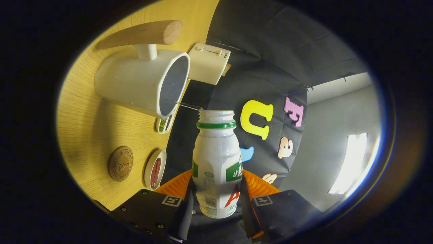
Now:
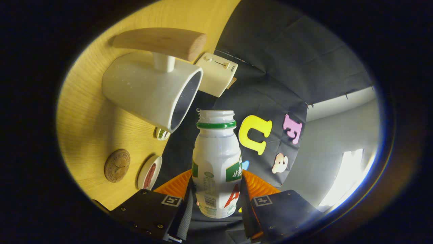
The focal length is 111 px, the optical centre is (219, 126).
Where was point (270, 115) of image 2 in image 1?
[271, 99]
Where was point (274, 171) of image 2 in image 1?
[280, 156]
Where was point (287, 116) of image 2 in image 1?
[287, 99]
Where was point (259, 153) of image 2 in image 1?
[263, 138]
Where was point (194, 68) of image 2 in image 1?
[178, 53]
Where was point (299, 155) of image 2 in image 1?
[304, 139]
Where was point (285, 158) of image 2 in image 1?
[290, 142]
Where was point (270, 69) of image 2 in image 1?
[264, 54]
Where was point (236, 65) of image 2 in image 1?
[228, 52]
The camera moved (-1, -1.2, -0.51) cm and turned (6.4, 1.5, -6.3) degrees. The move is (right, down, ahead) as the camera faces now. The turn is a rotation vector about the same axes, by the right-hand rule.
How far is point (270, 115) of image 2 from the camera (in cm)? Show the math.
In image 1: (271, 99)
Lens distortion: too large to triangulate
Depth ≈ 107.2 cm
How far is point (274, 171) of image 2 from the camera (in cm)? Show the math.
In image 1: (280, 156)
Lens distortion: too large to triangulate
Depth ≈ 95.0 cm
